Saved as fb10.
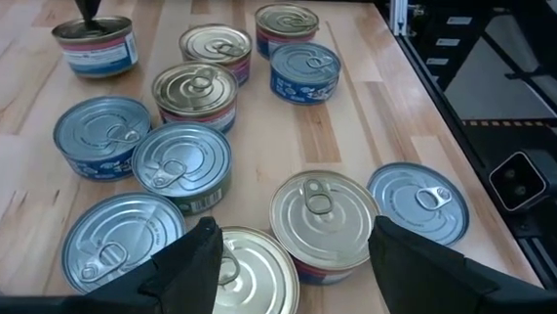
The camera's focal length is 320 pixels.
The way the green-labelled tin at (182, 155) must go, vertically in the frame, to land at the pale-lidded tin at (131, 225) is down.
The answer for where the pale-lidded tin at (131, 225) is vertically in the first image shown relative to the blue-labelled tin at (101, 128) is down.
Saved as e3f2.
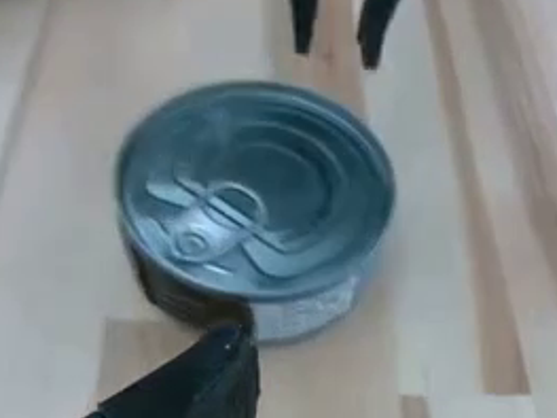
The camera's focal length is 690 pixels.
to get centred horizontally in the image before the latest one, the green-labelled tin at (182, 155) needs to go right.
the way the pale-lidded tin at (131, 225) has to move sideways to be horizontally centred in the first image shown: right.
